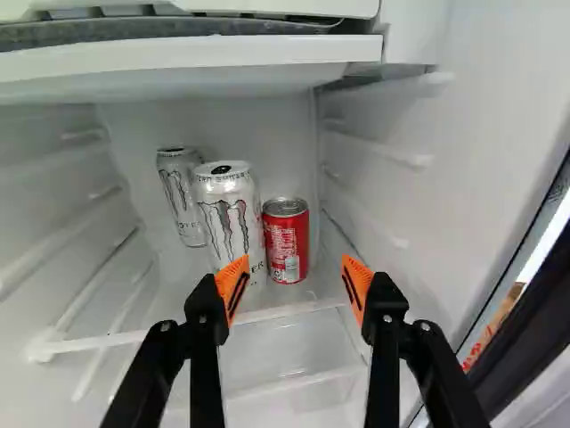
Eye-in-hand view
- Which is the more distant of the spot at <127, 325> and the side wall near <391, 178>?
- The spot at <127, 325>.
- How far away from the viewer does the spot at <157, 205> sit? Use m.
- Roughly 0.420 metres.
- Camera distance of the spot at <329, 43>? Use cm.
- Roughly 14.0 centimetres.
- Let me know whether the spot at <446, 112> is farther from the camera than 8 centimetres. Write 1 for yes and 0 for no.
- 1
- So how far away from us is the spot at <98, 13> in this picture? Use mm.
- Roughly 112 millimetres.
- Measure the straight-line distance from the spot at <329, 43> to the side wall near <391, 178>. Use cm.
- Roughly 13.8 centimetres.
